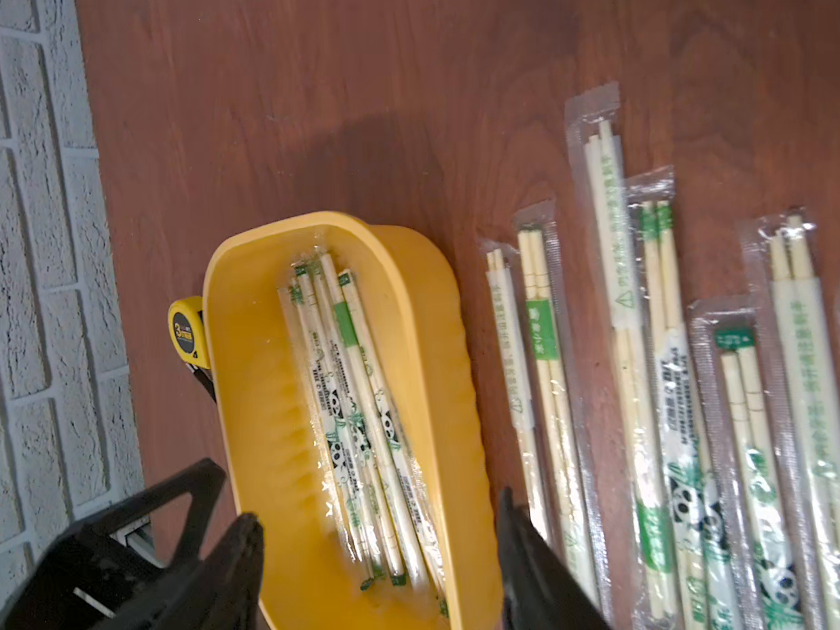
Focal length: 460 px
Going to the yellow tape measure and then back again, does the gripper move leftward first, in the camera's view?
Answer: yes
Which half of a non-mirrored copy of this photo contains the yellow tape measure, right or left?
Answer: left
